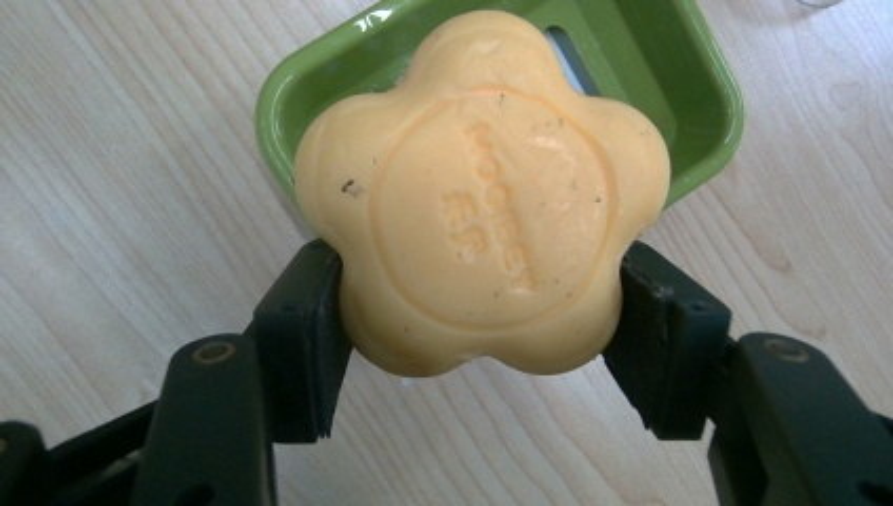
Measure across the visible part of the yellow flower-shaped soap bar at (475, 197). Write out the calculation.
Actual size ≈ 5.4 cm
Edge pixels: (395, 88), (593, 356)
Apparent size = √((593 − 395)² + (356 − 88)²) = 333 px
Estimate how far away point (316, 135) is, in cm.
7.0
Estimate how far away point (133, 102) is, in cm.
14.5
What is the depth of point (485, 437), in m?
0.169
